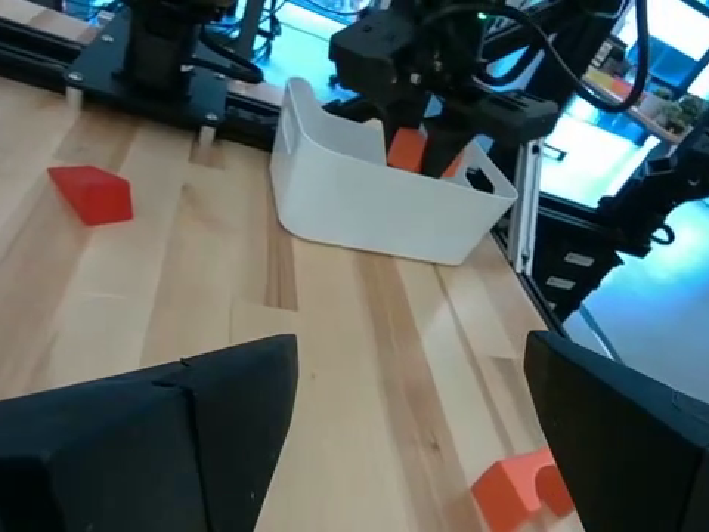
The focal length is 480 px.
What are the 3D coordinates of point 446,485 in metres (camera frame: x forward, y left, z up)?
(0.259, -0.051, -0.120)

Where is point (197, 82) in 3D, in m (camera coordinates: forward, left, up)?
(0.476, 0.155, 0.181)

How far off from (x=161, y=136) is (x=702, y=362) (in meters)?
2.82

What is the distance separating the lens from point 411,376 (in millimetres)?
314

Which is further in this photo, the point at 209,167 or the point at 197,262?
the point at 209,167

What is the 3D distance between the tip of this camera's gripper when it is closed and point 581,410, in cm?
3.8

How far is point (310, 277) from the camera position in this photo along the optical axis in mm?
354

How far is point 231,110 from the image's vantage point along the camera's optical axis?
1.516ft

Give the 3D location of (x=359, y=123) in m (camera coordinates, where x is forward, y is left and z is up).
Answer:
(0.469, -0.005, 0.139)

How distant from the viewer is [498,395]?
13.03 inches

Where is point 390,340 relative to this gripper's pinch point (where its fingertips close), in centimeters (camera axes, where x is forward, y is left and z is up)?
(22.4, -1.2, -3.2)

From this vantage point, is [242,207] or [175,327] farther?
[242,207]

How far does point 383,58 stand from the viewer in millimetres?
283

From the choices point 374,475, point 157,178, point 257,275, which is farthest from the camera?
point 157,178

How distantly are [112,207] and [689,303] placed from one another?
345.0 centimetres

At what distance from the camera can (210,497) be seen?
0.210 ft

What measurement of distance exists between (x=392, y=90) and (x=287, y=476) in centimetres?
22.6

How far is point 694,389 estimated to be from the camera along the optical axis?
216.3 centimetres

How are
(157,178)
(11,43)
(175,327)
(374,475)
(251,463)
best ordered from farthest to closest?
(11,43)
(157,178)
(175,327)
(374,475)
(251,463)

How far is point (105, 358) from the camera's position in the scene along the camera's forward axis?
242mm

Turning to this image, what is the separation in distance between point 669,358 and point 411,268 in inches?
96.06

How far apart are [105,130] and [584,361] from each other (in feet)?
1.38

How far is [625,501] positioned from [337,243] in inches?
13.06

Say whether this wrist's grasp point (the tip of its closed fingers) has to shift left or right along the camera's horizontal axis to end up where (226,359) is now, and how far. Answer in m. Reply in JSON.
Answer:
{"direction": "left", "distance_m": 0.036}

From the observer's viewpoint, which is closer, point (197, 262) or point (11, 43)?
point (197, 262)

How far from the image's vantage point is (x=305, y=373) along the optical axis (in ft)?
0.93

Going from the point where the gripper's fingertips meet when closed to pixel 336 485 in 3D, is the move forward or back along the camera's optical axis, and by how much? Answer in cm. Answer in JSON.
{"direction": "forward", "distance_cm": 12.7}
